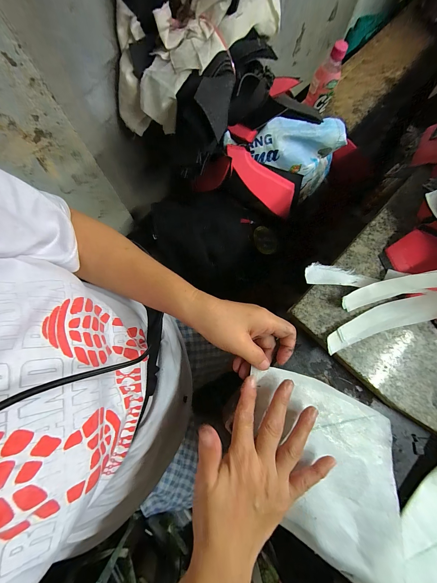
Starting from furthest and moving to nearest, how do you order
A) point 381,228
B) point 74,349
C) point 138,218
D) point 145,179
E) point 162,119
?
point 138,218
point 145,179
point 162,119
point 381,228
point 74,349

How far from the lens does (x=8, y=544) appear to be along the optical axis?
0.495 feet

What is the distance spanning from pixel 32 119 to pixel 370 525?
637 millimetres

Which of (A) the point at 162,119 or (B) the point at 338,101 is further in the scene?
(B) the point at 338,101

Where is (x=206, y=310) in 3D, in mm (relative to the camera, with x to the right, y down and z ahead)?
(-12, 20, 242)

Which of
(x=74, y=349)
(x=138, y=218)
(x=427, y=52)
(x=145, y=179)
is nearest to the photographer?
(x=74, y=349)

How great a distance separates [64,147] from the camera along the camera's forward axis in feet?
1.212

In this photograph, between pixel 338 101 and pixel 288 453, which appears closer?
pixel 288 453

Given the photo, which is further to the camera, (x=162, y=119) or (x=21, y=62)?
(x=162, y=119)

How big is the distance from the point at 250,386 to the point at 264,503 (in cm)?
10.1

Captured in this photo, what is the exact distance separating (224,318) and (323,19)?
3.296ft

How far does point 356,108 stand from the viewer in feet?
2.363

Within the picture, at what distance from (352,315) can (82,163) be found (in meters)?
0.498

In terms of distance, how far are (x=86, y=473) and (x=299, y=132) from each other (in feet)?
1.877

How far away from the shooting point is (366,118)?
2.367 feet

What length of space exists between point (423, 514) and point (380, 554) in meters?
0.060

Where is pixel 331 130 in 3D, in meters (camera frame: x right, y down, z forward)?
(0.220, -0.311, 0.443)

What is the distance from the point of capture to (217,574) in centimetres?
18.2

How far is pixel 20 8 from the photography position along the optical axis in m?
0.274

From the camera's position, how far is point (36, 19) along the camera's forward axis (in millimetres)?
290

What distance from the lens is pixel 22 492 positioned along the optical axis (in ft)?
0.512

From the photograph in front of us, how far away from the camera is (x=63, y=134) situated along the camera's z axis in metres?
0.354

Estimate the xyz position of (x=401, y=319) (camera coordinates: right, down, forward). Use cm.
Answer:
(21.7, 3.3, 27.2)
